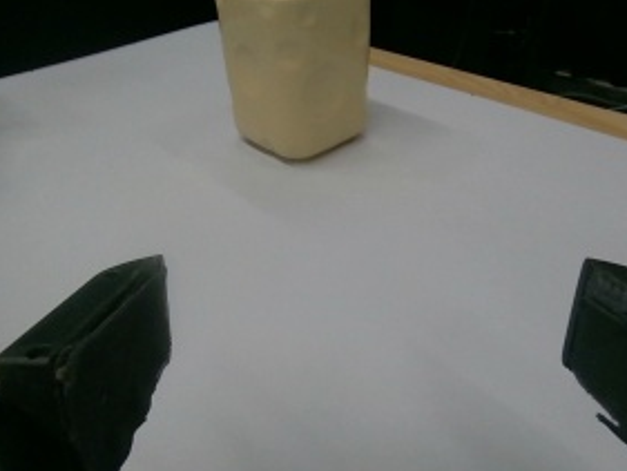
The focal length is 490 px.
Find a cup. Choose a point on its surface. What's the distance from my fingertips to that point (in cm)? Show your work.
Where the fingertips would meet: pixel (356, 289), depth ≈ 11.2 cm
Cup: pixel (293, 70), depth ≈ 30.0 cm
Forward = object depth - fingertip depth = 30.0 - 11.2 = 18.8 cm
Right of the fingertips ≈ -2.4 cm
Down from the fingertips ≈ -12.4 cm
Distance = sqrt(forward^2 + right^2 + down^2) = sqrt(18.8^2 + (-2.4)^2 + (-12.4)^2) = 22.6 cm
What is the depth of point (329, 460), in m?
0.182
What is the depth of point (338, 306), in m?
0.242
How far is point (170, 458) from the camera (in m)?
0.185
